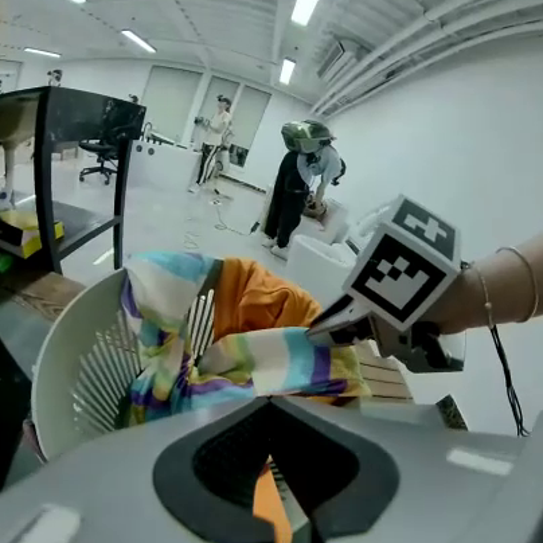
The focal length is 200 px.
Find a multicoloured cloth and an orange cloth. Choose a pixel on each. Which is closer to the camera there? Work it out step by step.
Multicoloured cloth: at (159, 284), depth ≈ 24.6 cm
Orange cloth: at (252, 299), depth ≈ 32.2 cm
Depths: 24.6 < 32.2
Closer: multicoloured cloth
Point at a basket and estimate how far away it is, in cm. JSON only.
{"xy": [88, 366], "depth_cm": 18.8}
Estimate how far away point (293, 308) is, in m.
0.317
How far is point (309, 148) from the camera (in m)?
1.473
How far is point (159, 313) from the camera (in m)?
0.253
